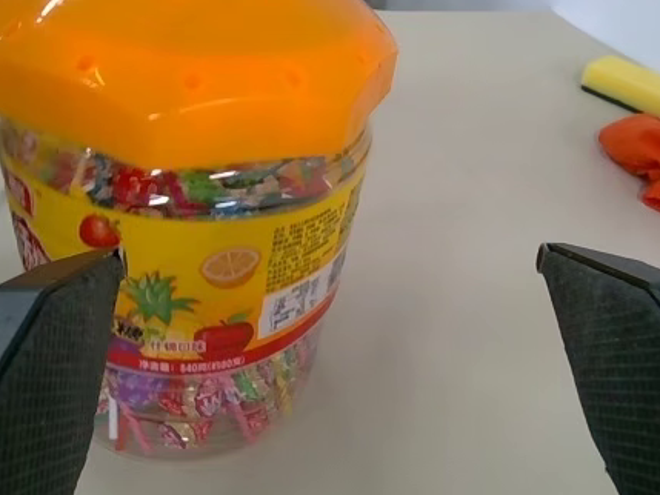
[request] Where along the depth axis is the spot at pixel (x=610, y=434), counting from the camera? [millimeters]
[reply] roughly 83 millimeters
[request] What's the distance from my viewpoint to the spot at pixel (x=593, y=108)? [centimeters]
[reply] roughly 66.3 centimeters
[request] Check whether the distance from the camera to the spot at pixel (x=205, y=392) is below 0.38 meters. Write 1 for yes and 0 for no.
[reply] 1
